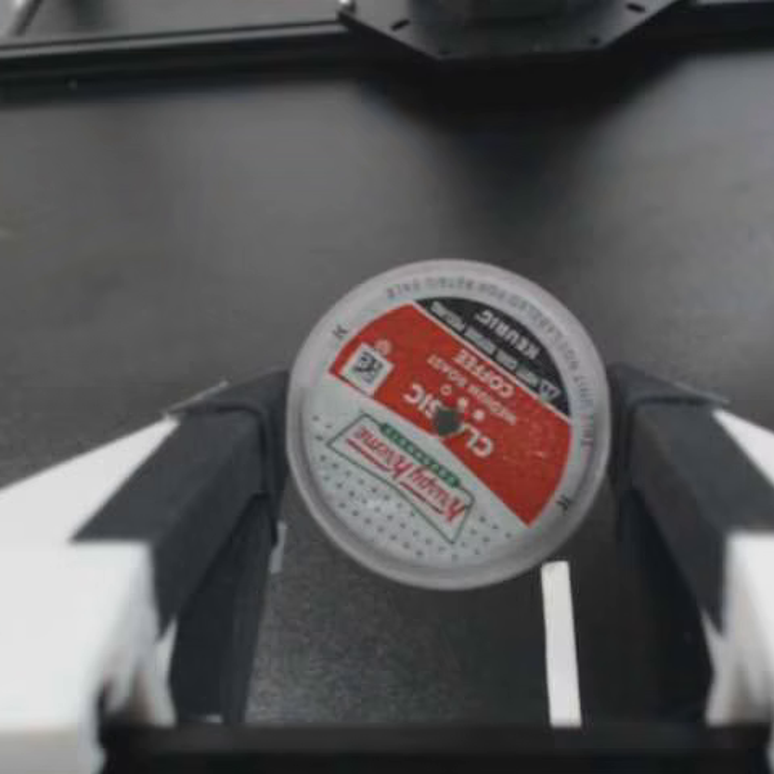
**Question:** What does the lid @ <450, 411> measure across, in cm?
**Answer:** 3.8 cm.

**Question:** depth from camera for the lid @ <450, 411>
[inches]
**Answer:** 4.8 in.

